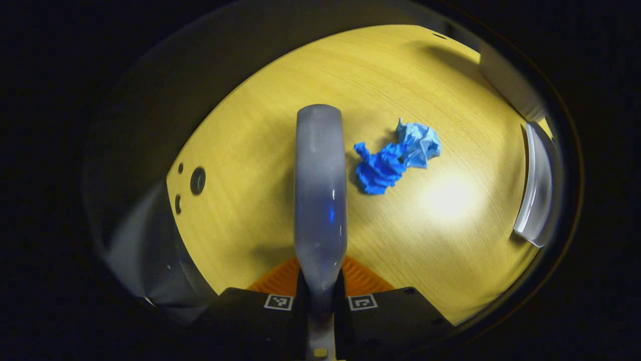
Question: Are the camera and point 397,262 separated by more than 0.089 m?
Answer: Yes.

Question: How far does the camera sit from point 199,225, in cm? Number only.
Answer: 19

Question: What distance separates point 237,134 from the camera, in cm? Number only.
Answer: 20

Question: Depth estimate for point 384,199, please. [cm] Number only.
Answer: 14

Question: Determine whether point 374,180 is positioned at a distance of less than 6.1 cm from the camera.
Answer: No.

